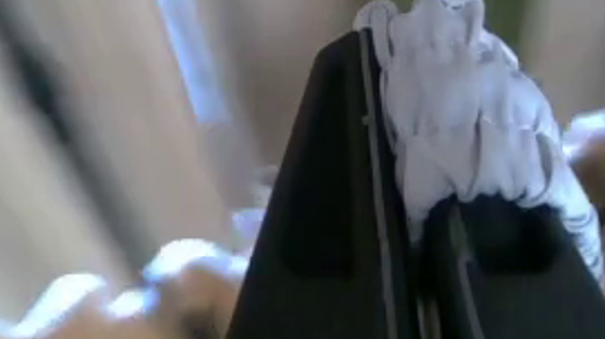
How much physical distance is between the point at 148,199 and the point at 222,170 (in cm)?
11.0

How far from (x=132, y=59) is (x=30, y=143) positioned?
17.2cm

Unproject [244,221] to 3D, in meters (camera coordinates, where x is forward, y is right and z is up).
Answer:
(1.158, -0.089, -0.079)

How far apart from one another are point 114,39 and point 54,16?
6.6 cm

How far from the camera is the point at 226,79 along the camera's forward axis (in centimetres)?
87.3

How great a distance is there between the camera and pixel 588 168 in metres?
1.33

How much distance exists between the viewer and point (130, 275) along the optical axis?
1.21 m

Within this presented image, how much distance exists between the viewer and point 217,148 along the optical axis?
0.97 meters

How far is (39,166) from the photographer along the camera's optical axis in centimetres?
90.1

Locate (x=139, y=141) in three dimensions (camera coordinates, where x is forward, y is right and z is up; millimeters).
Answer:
(925, -204, 37)

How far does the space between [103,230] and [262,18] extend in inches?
17.13

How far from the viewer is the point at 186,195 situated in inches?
41.24

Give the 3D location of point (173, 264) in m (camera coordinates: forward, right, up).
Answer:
(1.210, -0.208, -0.151)

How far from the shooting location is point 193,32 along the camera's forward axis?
79.8 centimetres

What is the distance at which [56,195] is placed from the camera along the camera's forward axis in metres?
0.96

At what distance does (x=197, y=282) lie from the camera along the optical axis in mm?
1293

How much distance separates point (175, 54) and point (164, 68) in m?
0.02
